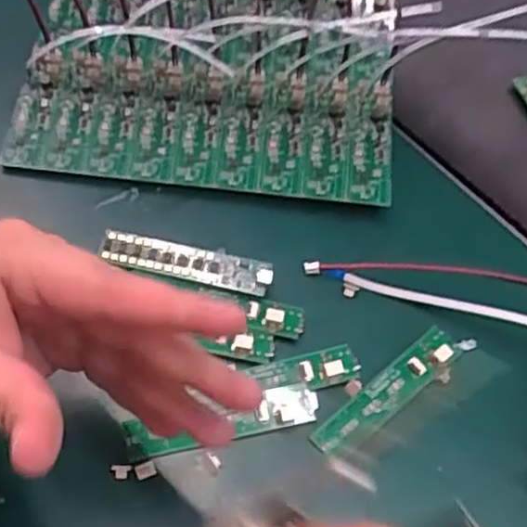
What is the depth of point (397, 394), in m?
0.313
